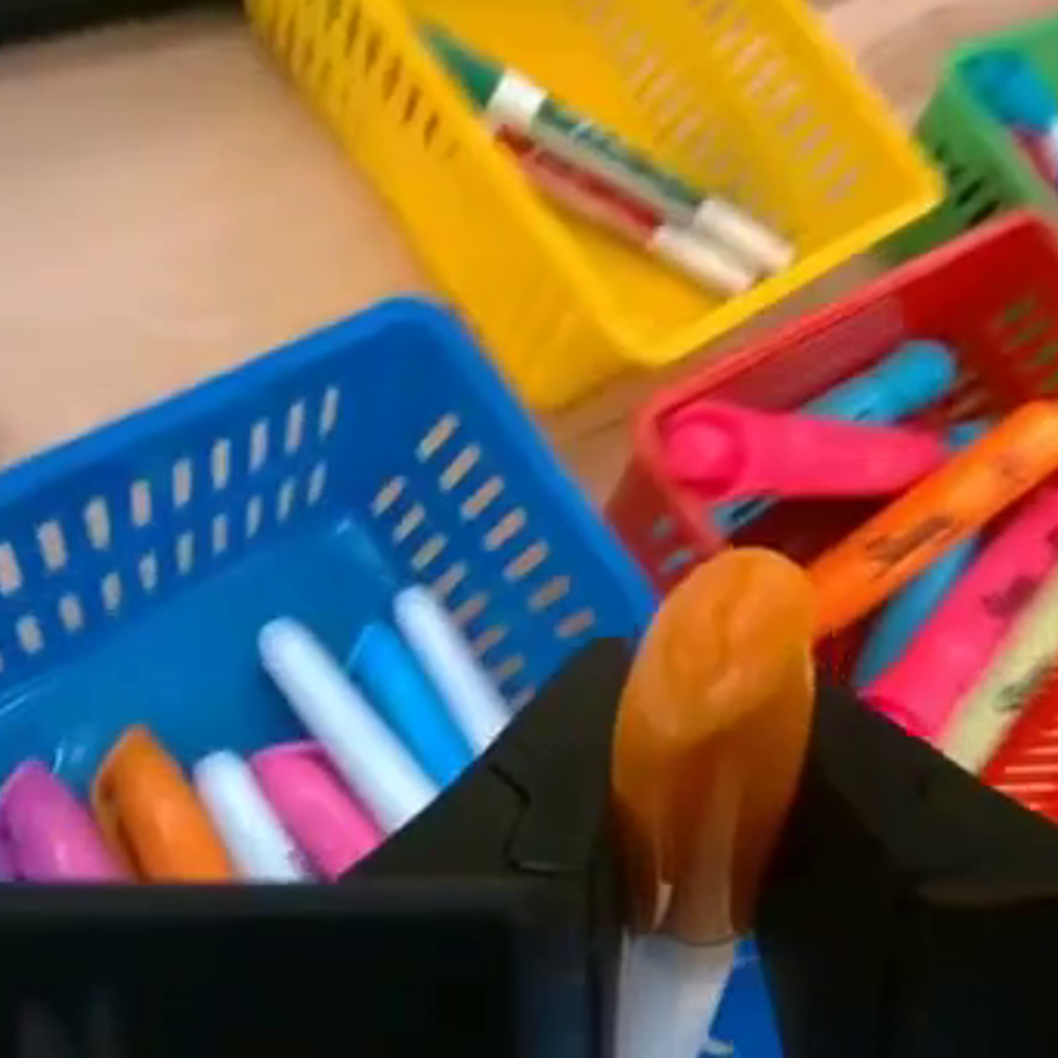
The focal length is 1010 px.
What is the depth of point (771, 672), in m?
0.073
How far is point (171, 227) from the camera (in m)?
0.219
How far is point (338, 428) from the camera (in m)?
0.181
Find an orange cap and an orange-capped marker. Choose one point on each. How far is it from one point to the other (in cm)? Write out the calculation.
Orange cap: at (685, 870), depth ≈ 7.6 cm
Orange-capped marker: at (716, 688), depth ≈ 7.2 cm
Offset in the image plane ≈ 1.5 cm
Depth offset = 7.6 − 7.2 = 0.4 cm
Straight-line distance = √(offset in the image plane² + depth offset²) = √(1.5² + 0.4²) = 1.6 cm
